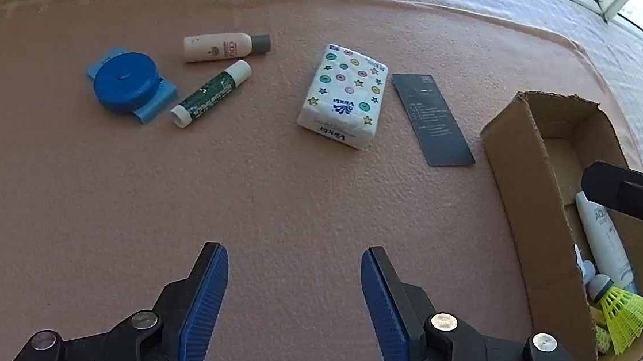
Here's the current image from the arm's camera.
Prompt: If the arm picks up objects in order from the right of the image to the left, which does it grab first, the white tissue pack at pixel [344, 95] or the small pale bottle at pixel [227, 47]?
Response: the white tissue pack

Prompt: Starting your eye at the small pale bottle at pixel [227, 47] in the image and moving it to the white tissue pack at pixel [344, 95], does your gaze move right or left?
Response: right

Prompt: Which border of the image, right or left, is nearer to the green glue stick at pixel [210, 93]?
Response: left

